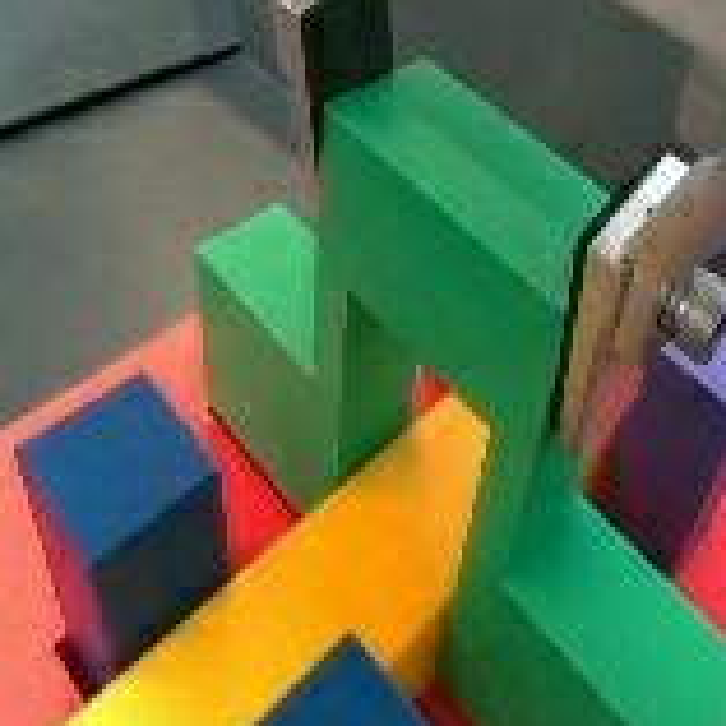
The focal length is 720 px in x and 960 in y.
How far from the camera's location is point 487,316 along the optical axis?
0.124 metres

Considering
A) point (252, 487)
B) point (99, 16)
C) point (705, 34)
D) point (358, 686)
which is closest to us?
point (705, 34)

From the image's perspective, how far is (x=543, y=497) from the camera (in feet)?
0.464

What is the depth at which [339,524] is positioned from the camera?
0.181 m

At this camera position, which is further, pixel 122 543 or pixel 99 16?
pixel 99 16

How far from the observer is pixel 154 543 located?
0.492ft

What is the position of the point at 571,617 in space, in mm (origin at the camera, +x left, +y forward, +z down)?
(-42, 141, 39)

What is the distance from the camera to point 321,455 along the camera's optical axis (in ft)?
0.606

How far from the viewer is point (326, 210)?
149 mm

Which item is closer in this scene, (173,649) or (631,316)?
(631,316)

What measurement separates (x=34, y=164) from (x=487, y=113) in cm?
33.6

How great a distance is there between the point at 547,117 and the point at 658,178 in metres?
0.279

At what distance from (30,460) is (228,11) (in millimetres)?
397

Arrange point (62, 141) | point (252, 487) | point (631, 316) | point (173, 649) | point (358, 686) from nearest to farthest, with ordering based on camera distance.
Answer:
point (631, 316), point (358, 686), point (173, 649), point (252, 487), point (62, 141)

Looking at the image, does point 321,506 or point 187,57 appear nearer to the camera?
point 321,506

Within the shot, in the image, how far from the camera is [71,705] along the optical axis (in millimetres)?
179

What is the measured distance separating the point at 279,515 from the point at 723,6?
0.171 meters

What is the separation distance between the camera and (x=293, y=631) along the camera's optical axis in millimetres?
162

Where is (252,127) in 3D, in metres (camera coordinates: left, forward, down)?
(0.066, 0.451, -0.106)

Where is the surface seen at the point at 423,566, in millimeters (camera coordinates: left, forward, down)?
(-15, 175, 38)

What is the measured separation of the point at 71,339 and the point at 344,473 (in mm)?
195

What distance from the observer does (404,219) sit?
132 mm

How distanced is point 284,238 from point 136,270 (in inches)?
7.20
